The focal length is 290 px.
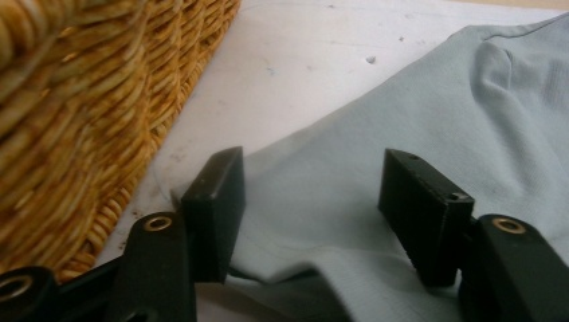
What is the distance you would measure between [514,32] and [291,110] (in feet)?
0.445

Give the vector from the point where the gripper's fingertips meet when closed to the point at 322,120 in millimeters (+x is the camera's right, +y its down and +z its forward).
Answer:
(7, -27, 18)

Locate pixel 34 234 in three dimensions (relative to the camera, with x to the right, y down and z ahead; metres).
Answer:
(-0.052, 0.015, 0.060)

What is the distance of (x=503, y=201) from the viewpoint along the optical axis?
92 millimetres

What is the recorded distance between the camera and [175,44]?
0.338 feet

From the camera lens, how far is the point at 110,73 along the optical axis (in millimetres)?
66

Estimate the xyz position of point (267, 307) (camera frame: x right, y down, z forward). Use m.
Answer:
(-0.005, 0.038, 0.076)

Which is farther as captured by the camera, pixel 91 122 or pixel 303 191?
pixel 303 191

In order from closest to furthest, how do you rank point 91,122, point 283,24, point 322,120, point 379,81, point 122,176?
point 91,122
point 122,176
point 322,120
point 379,81
point 283,24

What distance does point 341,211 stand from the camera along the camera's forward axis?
94mm

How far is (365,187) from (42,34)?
0.291 feet

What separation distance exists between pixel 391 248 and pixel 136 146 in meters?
0.087

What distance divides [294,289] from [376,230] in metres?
0.032

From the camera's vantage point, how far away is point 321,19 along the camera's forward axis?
0.197 metres

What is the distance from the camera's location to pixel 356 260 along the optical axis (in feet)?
0.264

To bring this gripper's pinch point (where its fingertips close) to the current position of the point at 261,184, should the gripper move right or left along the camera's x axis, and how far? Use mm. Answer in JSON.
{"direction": "left", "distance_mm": 18}

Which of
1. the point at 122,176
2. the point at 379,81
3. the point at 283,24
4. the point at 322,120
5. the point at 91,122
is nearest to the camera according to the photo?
the point at 91,122

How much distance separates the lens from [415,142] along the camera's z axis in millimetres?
109

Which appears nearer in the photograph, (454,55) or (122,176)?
(122,176)

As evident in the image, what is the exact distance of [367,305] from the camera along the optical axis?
0.225ft

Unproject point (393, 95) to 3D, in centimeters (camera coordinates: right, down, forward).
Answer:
(4.7, -2.9, 12.6)

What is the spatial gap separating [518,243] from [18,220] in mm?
96

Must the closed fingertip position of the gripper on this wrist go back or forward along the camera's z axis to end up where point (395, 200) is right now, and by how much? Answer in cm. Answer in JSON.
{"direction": "back", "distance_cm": 2.8}

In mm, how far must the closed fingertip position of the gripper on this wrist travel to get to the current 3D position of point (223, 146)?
40

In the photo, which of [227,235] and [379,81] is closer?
[227,235]

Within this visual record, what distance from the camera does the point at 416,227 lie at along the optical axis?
0.076 metres
